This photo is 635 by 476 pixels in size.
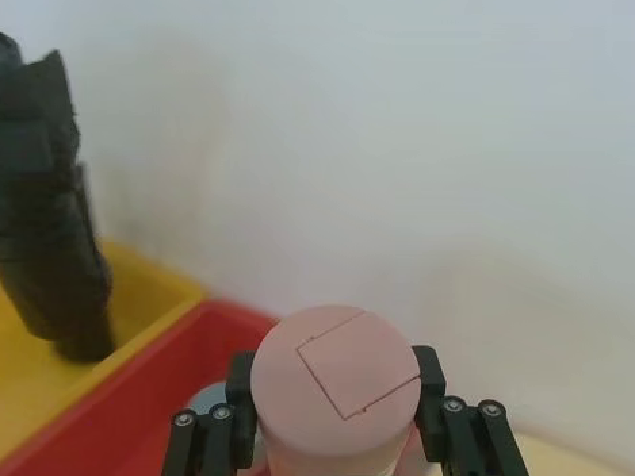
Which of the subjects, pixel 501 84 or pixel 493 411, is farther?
pixel 501 84

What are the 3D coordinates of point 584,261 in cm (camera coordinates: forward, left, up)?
(25.6, -12.8, -1.2)

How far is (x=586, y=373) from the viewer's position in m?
0.280

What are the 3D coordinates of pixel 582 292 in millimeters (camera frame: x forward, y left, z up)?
(263, -131, -27)

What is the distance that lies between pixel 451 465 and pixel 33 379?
0.373 m

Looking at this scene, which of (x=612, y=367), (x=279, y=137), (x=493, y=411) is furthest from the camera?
(x=279, y=137)

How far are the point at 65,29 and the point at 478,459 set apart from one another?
14.96 inches

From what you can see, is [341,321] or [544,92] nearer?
[341,321]

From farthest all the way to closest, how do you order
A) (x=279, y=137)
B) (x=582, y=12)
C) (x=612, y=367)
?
1. (x=279, y=137)
2. (x=612, y=367)
3. (x=582, y=12)

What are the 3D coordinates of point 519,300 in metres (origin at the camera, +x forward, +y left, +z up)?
(0.285, -0.108, -0.034)

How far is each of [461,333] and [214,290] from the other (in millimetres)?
197

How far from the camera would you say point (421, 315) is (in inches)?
12.80

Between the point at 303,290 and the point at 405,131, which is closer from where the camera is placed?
the point at 405,131

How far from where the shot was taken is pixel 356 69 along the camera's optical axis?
276 millimetres

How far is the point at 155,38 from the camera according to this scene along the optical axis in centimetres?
33.5

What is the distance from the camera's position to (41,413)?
0.988 ft

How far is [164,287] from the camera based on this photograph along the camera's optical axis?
16.52 inches

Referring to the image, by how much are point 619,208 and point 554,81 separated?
6.4 cm

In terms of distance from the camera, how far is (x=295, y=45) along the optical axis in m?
0.288

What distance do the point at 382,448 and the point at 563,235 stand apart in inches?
6.53

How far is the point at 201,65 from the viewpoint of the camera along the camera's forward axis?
328 mm

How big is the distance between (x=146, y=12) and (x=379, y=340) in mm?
272

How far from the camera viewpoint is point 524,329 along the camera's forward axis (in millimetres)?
290
